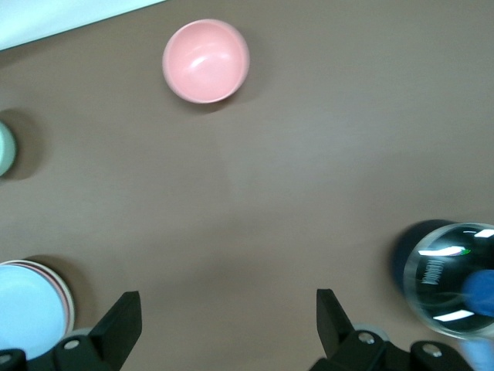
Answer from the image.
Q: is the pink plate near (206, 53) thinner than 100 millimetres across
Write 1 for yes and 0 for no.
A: 0
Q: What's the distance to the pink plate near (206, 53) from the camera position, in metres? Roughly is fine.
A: 0.52 metres
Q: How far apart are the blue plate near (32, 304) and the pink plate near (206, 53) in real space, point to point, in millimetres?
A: 549 millimetres
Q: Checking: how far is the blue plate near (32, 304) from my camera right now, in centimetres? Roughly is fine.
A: 53 centimetres
